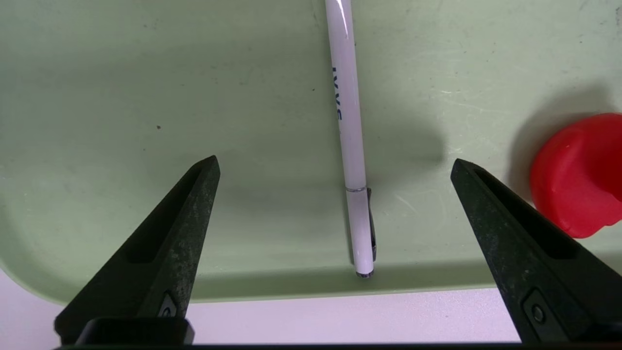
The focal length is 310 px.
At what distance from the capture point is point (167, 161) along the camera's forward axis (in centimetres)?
13.9

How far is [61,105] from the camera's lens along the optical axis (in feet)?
0.427

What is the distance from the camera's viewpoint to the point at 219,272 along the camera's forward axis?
0.161 metres

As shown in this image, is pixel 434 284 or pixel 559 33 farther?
pixel 434 284

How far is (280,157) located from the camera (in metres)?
0.137

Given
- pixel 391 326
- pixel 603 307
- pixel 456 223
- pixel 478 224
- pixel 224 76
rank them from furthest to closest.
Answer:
pixel 391 326 → pixel 456 223 → pixel 224 76 → pixel 478 224 → pixel 603 307

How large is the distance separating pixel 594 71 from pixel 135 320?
0.567 ft

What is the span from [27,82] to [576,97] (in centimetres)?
22.4

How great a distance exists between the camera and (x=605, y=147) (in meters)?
0.111

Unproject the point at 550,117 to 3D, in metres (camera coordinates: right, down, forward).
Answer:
(0.100, -0.025, 0.129)

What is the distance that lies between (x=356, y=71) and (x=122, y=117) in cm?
10.0

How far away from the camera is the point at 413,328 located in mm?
175

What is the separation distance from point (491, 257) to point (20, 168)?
0.196 metres

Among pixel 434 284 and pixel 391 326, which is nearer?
pixel 434 284

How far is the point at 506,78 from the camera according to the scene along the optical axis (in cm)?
12.4

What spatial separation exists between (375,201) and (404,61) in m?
0.061

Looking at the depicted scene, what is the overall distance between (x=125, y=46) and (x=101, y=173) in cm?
5.8

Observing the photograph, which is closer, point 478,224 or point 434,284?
point 478,224

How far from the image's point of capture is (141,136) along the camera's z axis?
0.135 metres

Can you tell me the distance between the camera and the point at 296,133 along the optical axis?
0.437 feet

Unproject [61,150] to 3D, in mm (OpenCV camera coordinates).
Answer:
(-111, -12, 138)

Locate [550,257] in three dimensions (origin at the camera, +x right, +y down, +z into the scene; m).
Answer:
(0.058, 0.019, 0.074)

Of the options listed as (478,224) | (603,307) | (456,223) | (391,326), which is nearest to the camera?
(603,307)
